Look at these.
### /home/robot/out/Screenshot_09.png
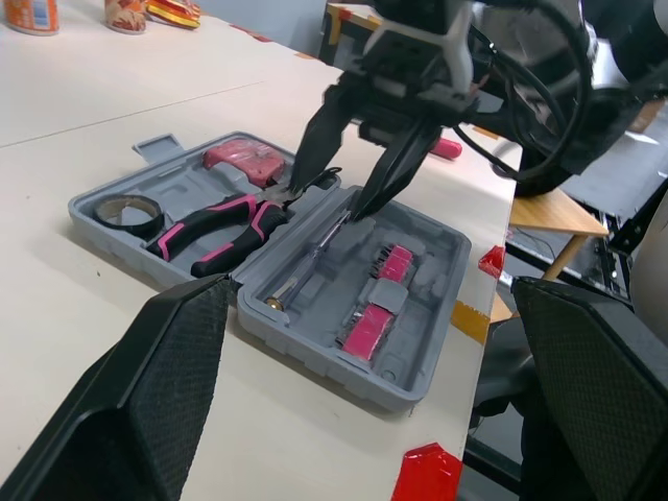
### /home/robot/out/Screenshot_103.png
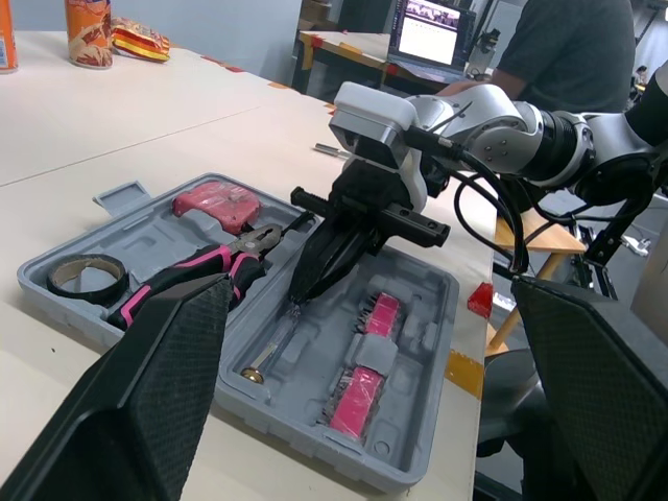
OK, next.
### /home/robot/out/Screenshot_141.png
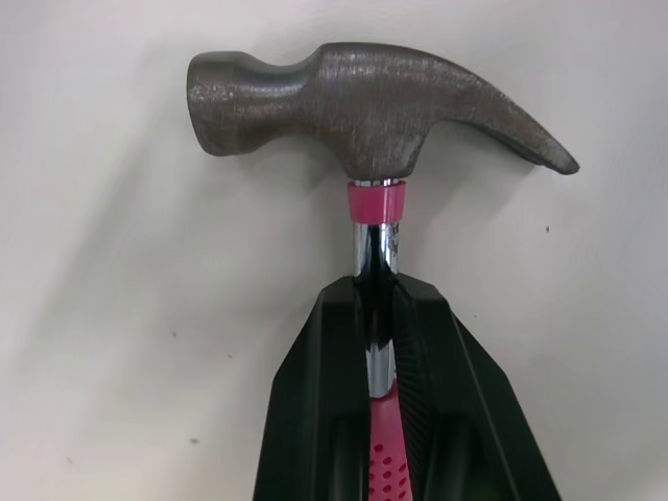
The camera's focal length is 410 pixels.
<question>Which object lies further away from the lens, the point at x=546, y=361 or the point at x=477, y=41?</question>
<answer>The point at x=546, y=361.</answer>
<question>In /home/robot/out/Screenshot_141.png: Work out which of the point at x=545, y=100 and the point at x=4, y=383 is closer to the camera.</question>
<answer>The point at x=545, y=100.</answer>
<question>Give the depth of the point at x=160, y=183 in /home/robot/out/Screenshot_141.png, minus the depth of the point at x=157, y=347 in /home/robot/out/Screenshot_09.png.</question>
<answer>2.6 cm.</answer>
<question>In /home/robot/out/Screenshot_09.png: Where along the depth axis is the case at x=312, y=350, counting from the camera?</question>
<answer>About 22.2 cm.</answer>
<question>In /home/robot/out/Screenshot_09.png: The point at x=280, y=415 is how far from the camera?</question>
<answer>About 20.4 cm.</answer>
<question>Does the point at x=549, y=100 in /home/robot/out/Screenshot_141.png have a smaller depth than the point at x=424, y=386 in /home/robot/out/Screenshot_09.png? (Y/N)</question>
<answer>Y.</answer>
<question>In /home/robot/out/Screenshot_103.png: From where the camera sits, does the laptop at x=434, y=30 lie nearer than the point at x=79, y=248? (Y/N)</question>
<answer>N.</answer>
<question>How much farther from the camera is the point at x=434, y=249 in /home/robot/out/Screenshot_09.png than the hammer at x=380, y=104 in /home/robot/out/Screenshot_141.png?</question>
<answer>27.7 cm.</answer>
